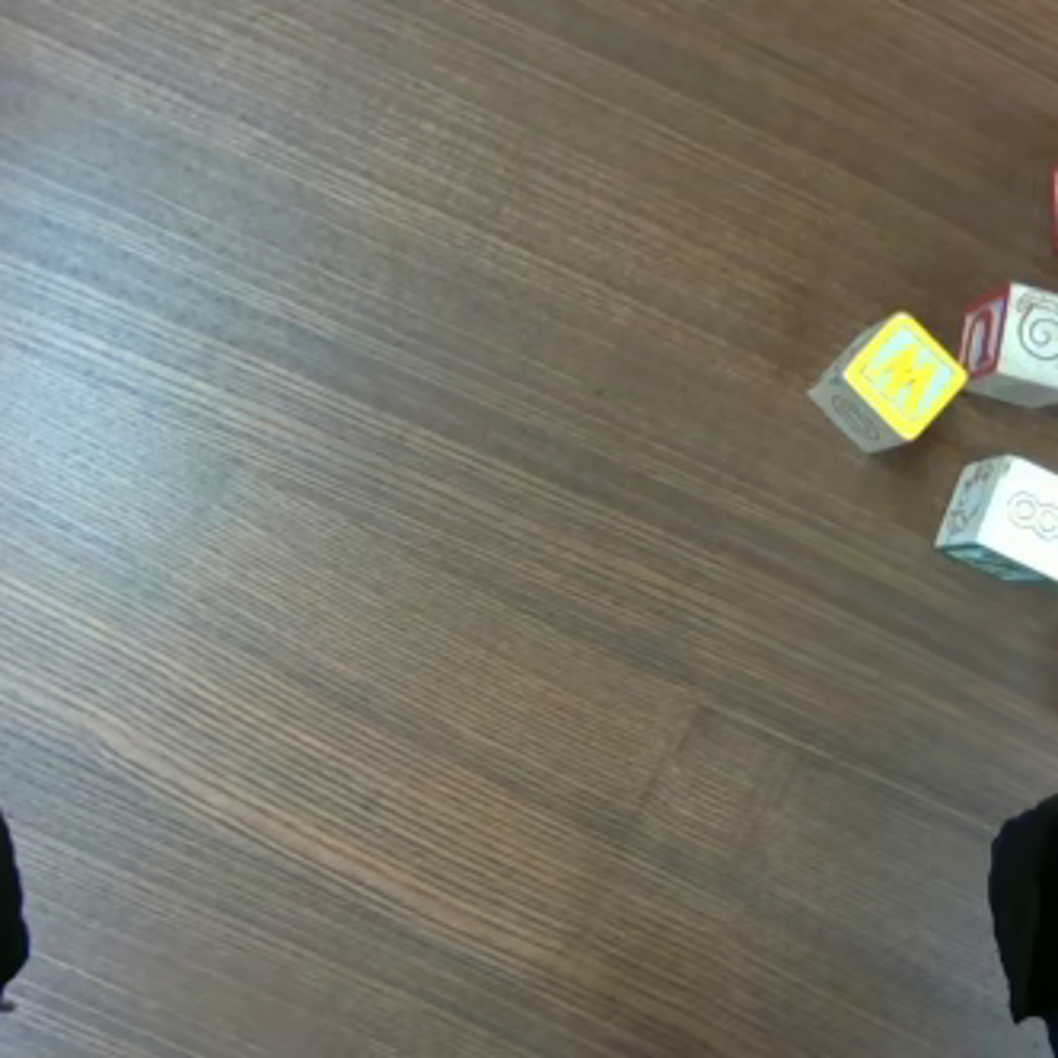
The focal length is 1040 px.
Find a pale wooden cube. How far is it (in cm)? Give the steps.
Location: (1027, 326)
Edges: (1015, 403), (1042, 292)
Span in pixels = √((1042 - 1015)² + (403 - 292)²) = 114 px
Physical span ≈ 3.5 cm
Depth = focal length × physical span / span in pixels = 1040 × 3.5 / 114 = 31.9 cm
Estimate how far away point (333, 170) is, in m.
0.338
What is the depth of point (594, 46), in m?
0.350
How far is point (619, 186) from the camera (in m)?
0.345
